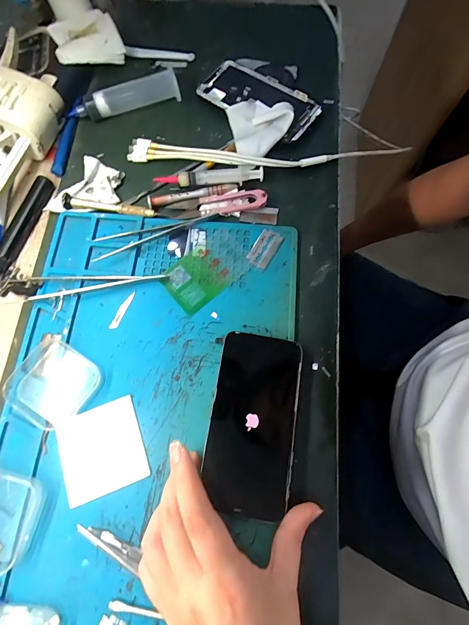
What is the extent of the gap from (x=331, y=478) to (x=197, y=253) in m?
0.235

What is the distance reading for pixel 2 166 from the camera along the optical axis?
328mm

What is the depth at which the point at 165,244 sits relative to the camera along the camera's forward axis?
0.319m

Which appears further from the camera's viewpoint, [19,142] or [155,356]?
[19,142]

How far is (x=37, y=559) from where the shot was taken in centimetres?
24.1

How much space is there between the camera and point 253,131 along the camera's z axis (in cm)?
34.9

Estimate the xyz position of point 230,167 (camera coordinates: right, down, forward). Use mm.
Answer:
(-5, -157, 337)

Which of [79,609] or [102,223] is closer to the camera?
[79,609]

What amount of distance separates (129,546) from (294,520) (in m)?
0.129

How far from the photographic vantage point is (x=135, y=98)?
367 mm

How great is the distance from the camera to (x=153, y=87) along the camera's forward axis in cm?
35.9

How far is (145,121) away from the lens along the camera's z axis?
1.202 feet

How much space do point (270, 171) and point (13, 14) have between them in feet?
1.179

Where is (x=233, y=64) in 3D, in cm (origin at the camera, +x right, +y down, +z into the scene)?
(-0.1, -30.8, 38.9)

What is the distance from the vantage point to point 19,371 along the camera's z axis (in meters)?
0.279

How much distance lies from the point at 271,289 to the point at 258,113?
0.206m

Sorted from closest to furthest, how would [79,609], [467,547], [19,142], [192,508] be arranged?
[192,508]
[79,609]
[467,547]
[19,142]

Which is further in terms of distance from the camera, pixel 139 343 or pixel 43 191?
pixel 43 191

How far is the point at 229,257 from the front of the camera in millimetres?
313

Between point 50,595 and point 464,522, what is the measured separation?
35.7 centimetres

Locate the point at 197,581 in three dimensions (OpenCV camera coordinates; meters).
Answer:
(-0.022, 0.160, 0.185)

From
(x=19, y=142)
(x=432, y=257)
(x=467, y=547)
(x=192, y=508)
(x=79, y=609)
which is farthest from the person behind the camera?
(x=432, y=257)

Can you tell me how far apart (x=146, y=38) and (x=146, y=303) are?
0.365 meters
